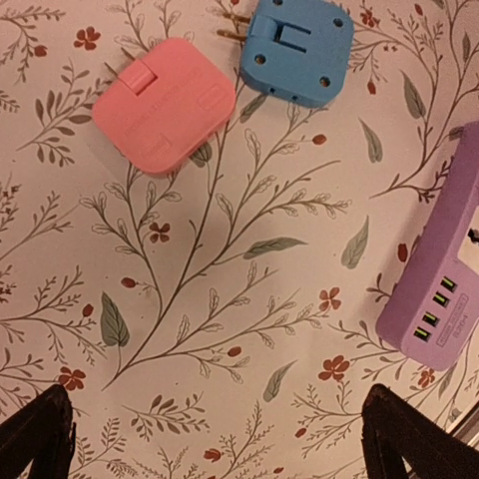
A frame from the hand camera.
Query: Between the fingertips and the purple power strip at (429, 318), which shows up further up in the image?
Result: The purple power strip at (429, 318)
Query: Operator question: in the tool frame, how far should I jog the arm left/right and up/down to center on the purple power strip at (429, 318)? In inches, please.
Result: Right 4.6in and down 0.9in
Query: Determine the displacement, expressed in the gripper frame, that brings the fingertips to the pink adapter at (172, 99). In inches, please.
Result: Left 0.9in, up 3.2in and forward 4.3in
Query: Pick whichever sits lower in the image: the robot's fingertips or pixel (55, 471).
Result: Pixel (55, 471)
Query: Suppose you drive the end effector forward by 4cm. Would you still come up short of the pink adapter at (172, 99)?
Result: Yes
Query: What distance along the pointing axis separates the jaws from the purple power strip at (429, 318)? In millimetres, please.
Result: Around 62mm
